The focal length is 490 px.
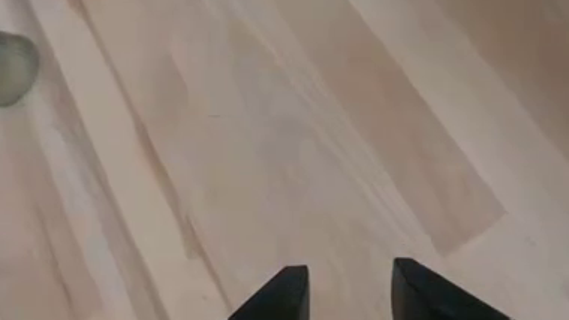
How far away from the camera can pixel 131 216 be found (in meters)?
0.382

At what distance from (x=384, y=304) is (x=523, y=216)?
0.102 m

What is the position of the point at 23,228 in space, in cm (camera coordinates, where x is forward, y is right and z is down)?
(41.4, -22.1, 5.8)

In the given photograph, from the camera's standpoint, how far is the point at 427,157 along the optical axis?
12.49 inches

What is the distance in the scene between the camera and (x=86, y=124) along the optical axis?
16.55 inches

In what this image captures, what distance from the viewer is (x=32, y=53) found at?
1.504ft

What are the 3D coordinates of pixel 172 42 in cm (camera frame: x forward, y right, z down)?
(41.2, -9.1, -9.6)

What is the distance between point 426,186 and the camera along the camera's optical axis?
313 mm

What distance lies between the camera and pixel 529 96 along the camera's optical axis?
1.004ft

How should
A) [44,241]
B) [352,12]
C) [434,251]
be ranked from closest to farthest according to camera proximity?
[434,251], [352,12], [44,241]

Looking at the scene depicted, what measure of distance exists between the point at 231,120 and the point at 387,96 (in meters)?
0.118

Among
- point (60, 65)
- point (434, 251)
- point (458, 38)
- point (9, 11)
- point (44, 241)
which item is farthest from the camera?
point (9, 11)

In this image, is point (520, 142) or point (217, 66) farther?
point (217, 66)

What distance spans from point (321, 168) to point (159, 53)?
0.176m

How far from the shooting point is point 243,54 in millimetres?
386

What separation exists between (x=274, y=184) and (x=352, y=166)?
0.057m

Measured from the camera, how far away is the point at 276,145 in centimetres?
35.6

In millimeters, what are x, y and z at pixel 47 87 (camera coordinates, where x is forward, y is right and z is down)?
(446, -212, -64)

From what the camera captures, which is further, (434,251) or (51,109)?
(51,109)

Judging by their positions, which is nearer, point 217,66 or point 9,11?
point 217,66

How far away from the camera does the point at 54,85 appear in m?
0.444

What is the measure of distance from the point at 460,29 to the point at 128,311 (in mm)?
314

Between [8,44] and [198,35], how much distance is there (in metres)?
0.181
